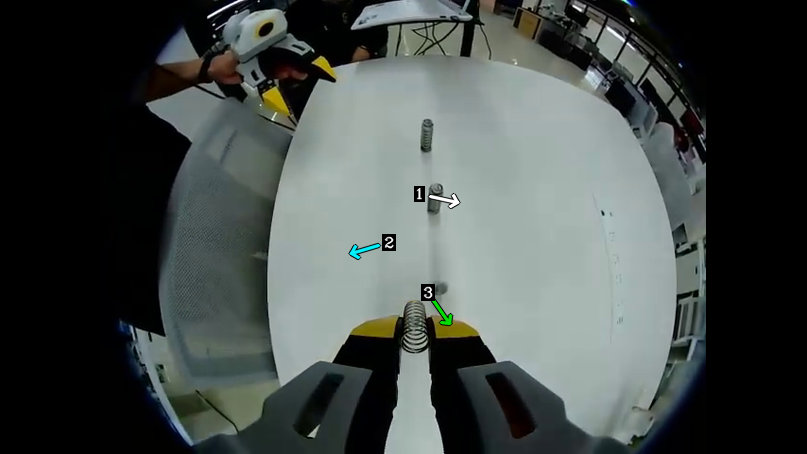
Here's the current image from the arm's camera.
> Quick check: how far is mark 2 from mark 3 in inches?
7 inches
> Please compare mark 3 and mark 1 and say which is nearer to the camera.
mark 3
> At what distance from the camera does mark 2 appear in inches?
10 inches
